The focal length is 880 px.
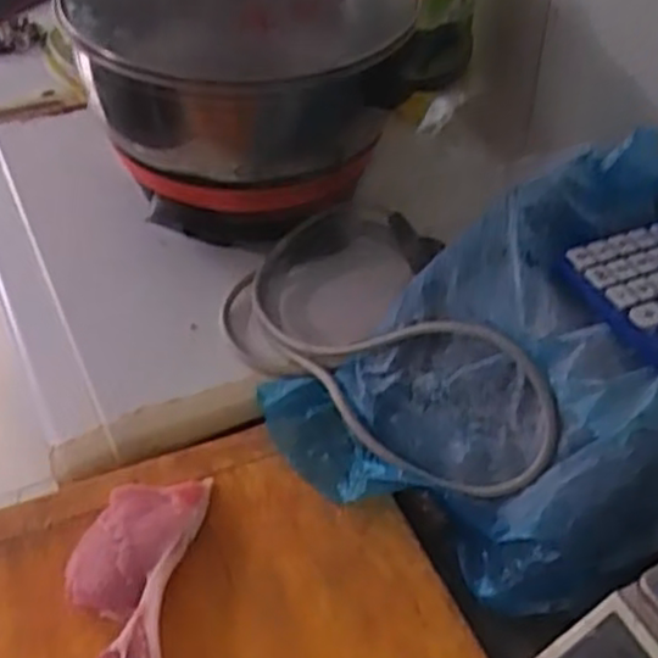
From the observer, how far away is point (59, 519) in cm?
59.3

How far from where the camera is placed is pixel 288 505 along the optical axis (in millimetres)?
599

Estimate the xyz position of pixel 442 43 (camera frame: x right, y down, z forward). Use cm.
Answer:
(8.8, -21.8, 69.8)

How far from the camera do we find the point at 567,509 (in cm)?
51.2

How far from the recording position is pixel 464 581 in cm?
57.0

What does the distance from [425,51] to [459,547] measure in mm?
378

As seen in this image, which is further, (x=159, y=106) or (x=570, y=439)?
(x=159, y=106)

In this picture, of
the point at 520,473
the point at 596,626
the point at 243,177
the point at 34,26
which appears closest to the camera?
the point at 596,626

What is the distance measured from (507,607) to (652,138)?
1.163 ft

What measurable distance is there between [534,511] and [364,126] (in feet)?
1.248

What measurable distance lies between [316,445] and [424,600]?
14.7cm

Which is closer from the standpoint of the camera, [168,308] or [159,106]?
[159,106]

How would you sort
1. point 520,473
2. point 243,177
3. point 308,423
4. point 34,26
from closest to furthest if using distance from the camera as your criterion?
point 520,473, point 308,423, point 243,177, point 34,26

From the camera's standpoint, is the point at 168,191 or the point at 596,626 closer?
the point at 596,626

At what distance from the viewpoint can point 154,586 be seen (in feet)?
1.778

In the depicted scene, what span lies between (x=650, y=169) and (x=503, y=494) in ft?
0.911

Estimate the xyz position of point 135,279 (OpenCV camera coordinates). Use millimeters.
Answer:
(-208, -52, 962)

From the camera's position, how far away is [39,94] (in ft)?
3.344

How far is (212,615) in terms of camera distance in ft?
1.757

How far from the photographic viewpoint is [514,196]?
619 millimetres

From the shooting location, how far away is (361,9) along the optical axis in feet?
2.510

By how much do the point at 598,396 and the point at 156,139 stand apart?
409mm

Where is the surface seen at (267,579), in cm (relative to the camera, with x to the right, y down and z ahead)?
(-4.0, 16.1, 55.6)
